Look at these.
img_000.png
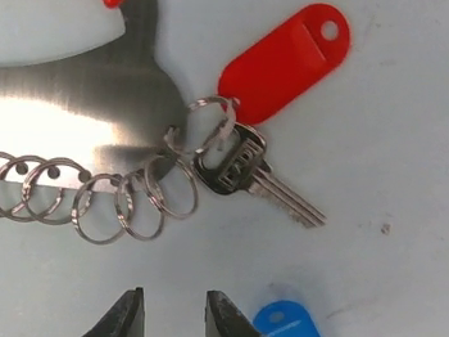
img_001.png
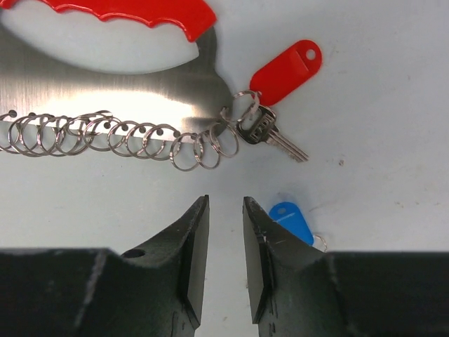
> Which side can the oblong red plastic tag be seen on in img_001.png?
Right.
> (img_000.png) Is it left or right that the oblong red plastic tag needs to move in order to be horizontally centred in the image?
Left.
